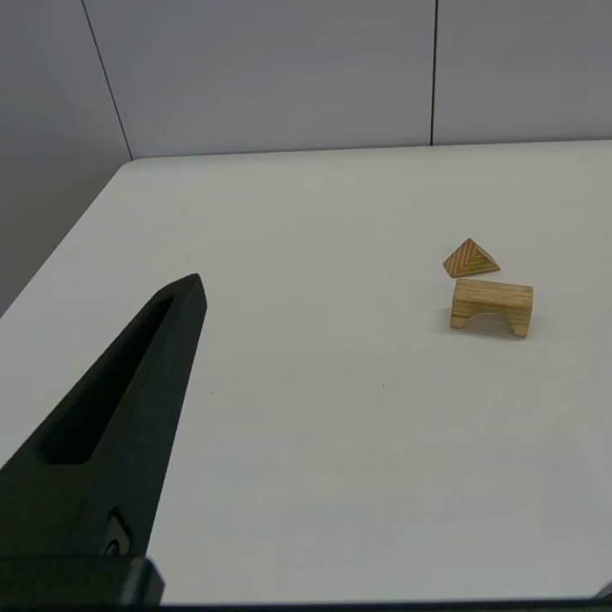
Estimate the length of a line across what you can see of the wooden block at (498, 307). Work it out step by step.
True size ≈ 5.9 cm
Endpoints: (452, 301), (531, 312)
Size in pixels = √((531 - 452)² + (312 - 301)²) = 80 px
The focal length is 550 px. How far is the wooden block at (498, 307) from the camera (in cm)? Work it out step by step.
Depth = focal length × true size / size in pixels = 550 × 5.9 / 80 = 40.6 cm
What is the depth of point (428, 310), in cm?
45.6
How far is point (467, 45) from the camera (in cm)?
64.9
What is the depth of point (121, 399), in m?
0.09
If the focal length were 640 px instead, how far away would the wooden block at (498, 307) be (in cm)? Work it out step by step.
Depth = focal length × true size / size in pixels = 640 × 5.9 / 80 = 47.2 cm
